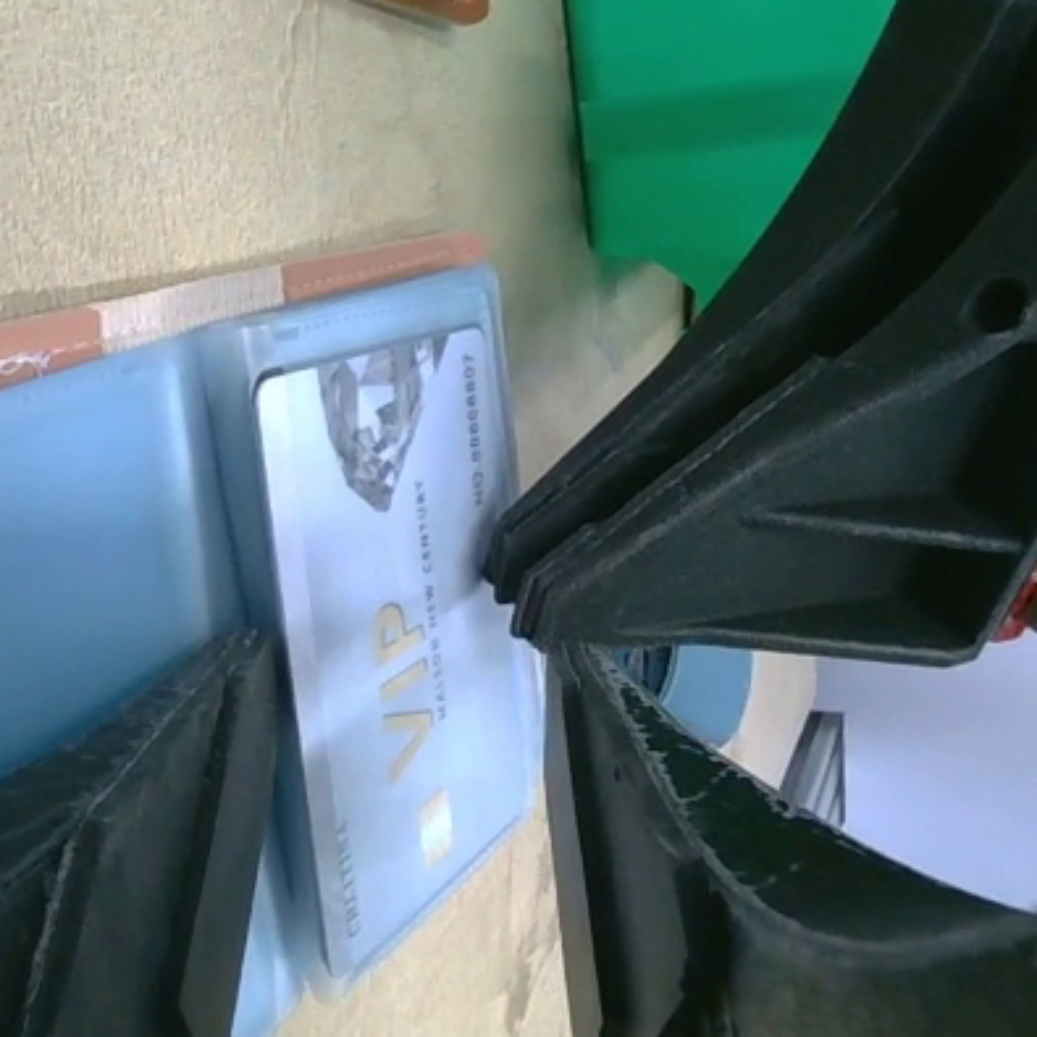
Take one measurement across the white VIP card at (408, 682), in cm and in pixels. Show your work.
Physical span ~ 8.7 cm
Opposite edges: (377, 350), (430, 907)
Apparent span = sqrt((430 - 377)**2 + (907 - 350)**2) = 560 px
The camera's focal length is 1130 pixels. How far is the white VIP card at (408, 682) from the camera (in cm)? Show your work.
Distance from the camera = focal length * physical span / apparent span = 1130 * 8.7 / 560 = 17.6 cm
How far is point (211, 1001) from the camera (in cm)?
11.3
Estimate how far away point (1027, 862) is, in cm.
68.1
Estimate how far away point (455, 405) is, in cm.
17.4
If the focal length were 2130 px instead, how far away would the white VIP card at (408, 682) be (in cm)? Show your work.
Distance from the camera = focal length * physical span / apparent span = 2130 * 8.7 / 560 = 33.1 cm
